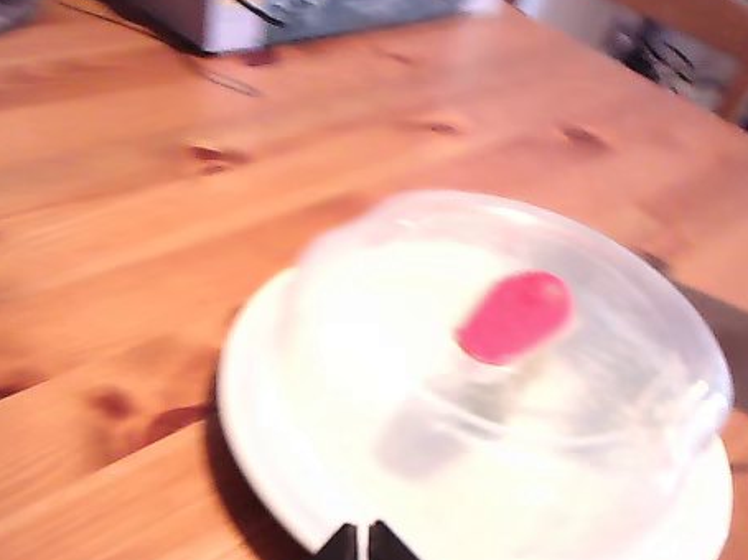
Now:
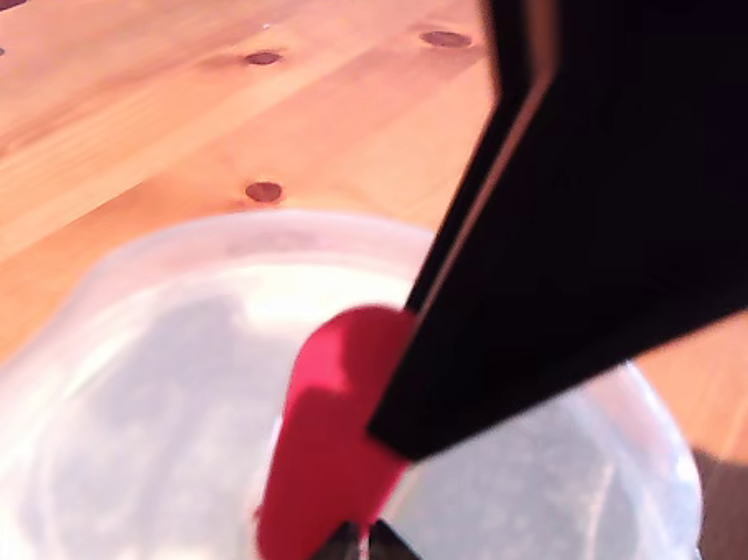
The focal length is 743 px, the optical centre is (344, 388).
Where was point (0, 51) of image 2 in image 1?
[257, 94]
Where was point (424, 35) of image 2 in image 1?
[563, 129]
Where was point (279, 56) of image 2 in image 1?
[452, 128]
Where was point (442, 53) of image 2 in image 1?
[575, 144]
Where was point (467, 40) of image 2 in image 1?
[595, 138]
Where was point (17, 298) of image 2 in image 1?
[259, 248]
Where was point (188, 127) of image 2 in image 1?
[381, 164]
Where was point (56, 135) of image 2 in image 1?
[290, 154]
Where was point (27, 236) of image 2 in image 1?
[267, 212]
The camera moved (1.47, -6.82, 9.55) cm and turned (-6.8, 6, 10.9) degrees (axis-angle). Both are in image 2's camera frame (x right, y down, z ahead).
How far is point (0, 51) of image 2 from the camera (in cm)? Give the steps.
Same point in image 1: (257, 94)
Lens distortion: small
Corrected for the turn = (257, 94) rotated by (6.8, -6, -10.9) degrees = (102, 11)
Disparity in x = 102 - 0 = 102 px
Pixels from centre = 102 - 344 = -242 px
Depth = (focal length * move right - pixels from centre * move ahead) / disparity = (743 * 1.47 - (-242) * 9.55) / 102 = (1092.21 - (-2311.1)) / 102 = 3403.31 / 102 = 33.4 cm
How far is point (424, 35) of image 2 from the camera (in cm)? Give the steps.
Same point in image 1: (563, 129)
Lens distortion: small
Corrected for the turn = (563, 129) rotated by (6.8, -6, -10.9) degrees = (428, 2)
Disparity in y = 2 - 35 = -33 px
Pixels from centre = 2 - 388 = -386 px
Depth = (focal length * move down - pixels from centre * move ahead) / disparity = (743 * (-6.82) - (-386) * 9.55) / (-33) = (-5067.26 - (-3686.3)) / (-33) = -1380.96 / (-33) = 41.8 cm
